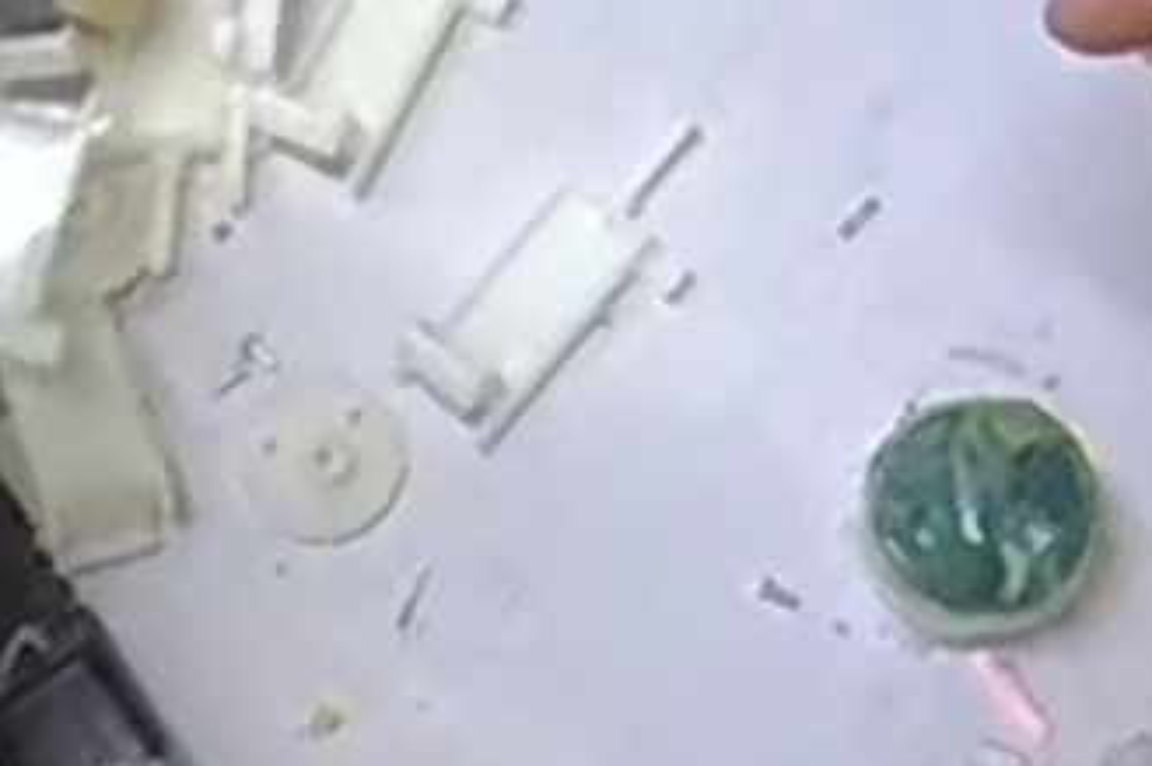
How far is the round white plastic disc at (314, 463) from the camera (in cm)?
35.3
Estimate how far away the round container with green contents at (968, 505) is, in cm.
34.8
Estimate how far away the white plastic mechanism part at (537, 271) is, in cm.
36.4
